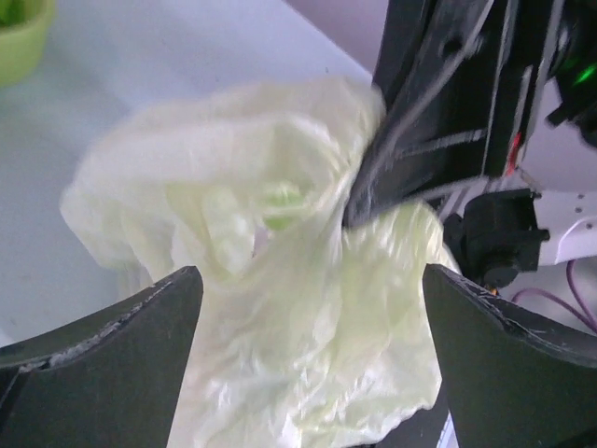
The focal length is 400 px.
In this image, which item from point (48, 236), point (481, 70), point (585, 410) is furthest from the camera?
point (48, 236)

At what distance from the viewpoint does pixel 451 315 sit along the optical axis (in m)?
0.116

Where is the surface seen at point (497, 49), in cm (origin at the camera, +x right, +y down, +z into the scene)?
(8.1, -7.1, 15.9)

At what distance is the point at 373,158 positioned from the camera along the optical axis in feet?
0.509

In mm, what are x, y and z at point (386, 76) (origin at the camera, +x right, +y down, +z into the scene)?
(37, -63, 168)

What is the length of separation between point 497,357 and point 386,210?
88 millimetres

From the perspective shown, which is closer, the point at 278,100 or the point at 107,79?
the point at 278,100

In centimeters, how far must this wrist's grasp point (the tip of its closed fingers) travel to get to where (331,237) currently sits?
1.8

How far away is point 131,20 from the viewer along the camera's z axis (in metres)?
0.523

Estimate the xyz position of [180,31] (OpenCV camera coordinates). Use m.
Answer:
(-0.159, -0.260, 0.546)

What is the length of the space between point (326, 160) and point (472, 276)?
342mm

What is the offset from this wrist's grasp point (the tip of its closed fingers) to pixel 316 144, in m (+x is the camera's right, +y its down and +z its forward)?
(0.002, -0.050, 0.007)

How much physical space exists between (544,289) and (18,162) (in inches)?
26.12

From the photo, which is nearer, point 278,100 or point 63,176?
point 278,100

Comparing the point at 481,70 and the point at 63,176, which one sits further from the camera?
the point at 63,176

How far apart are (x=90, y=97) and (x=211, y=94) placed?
13.7 cm

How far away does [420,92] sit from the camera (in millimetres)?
155

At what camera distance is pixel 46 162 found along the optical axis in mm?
397

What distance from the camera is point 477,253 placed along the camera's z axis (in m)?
0.404

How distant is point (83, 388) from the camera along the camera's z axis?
76mm

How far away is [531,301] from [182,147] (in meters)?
0.539

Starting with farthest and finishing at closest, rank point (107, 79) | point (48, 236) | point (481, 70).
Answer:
point (107, 79) > point (48, 236) > point (481, 70)

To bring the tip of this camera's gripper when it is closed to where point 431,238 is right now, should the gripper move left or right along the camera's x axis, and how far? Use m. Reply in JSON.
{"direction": "right", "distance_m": 0.052}

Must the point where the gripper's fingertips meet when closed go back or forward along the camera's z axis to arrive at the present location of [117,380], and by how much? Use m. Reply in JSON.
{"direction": "back", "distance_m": 0.061}

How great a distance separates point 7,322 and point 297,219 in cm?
29.8

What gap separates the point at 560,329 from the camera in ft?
0.287

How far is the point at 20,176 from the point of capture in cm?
38.2
